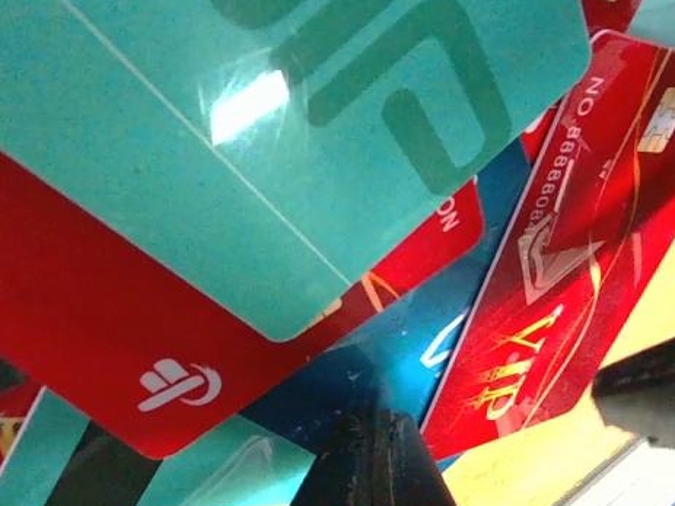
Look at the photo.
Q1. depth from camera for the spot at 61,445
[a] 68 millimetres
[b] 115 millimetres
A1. a

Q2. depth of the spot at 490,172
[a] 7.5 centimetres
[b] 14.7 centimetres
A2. a

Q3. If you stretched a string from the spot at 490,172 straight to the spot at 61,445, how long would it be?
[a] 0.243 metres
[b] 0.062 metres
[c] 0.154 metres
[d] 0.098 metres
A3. b

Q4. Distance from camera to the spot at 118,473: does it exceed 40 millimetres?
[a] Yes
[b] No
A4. a

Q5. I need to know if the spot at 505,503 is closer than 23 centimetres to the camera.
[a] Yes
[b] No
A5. a

